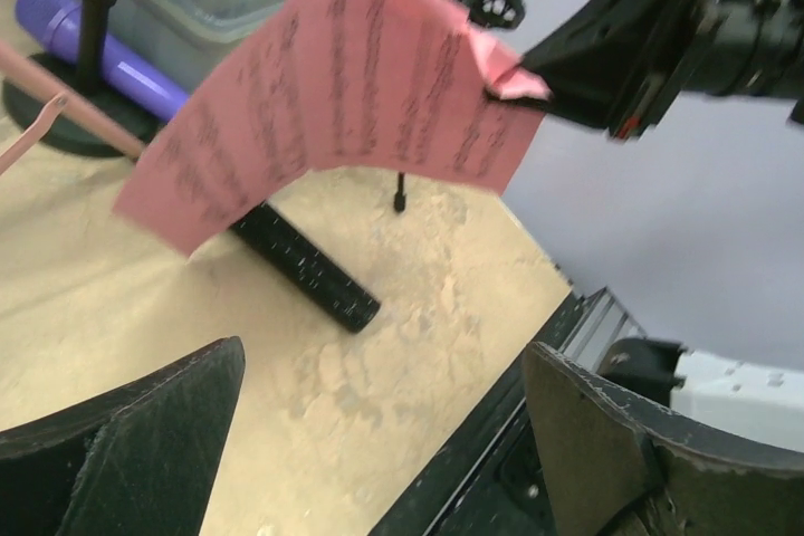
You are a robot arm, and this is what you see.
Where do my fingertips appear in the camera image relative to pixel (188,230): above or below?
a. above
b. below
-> b
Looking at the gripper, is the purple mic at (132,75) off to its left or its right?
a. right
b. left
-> b
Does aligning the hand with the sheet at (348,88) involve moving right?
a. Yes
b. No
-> b
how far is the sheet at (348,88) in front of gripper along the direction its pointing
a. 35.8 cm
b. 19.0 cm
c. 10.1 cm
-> b
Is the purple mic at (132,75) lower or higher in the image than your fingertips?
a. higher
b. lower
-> a
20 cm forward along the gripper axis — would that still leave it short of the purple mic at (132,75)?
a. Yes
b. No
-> a
